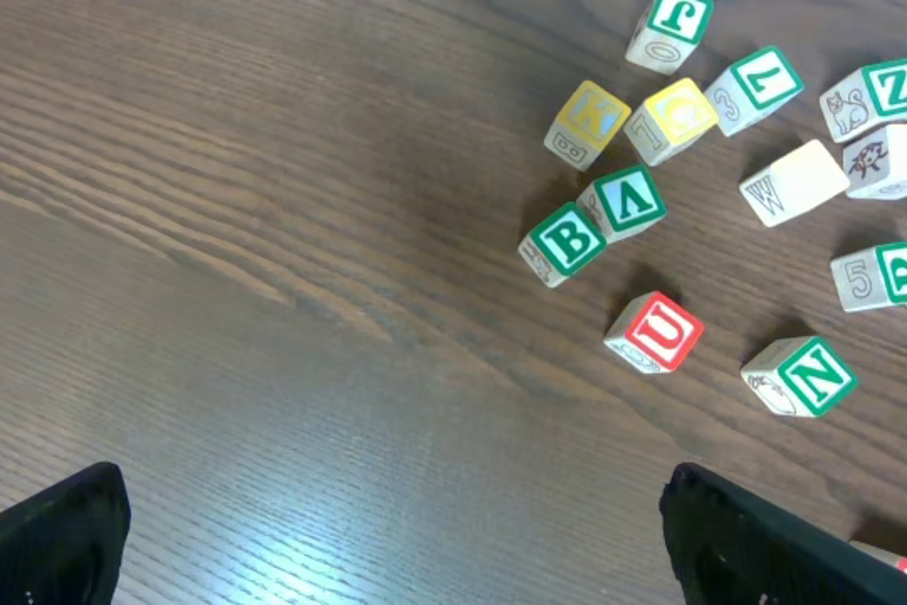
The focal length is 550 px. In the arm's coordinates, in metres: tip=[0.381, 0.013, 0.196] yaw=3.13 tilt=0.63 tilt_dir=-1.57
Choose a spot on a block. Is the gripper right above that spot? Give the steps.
Block: at (798, 377)
Where the gripper would land: (391, 432)
Error right in the picture ≈ 0.199 m
Error up in the picture ≈ 0.029 m
Picture right, in the arm's axes = (cos(yaw), sin(yaw)) = (cos(3.13), sin(3.13)) = (-1.000, 0.012)
Picture up, in the arm's axes = (-sin(yaw), cos(yaw)) = (-0.012, -1.000)
Move = error right × picture right + error up × picture up = 0.199 × (-1.000, 0.012) + 0.029 × (-0.012, -1.000) = (-0.199, -0.027) m
New position = tip + move = (0.381, 0.013) + (-0.199, -0.027) = (0.182, -0.014) m
Length of the move = √((-0.199)² + (-0.027)²) = 0.201 m
Lined up (within 0.02 m)? 0.201 ≥ 0.02, so no
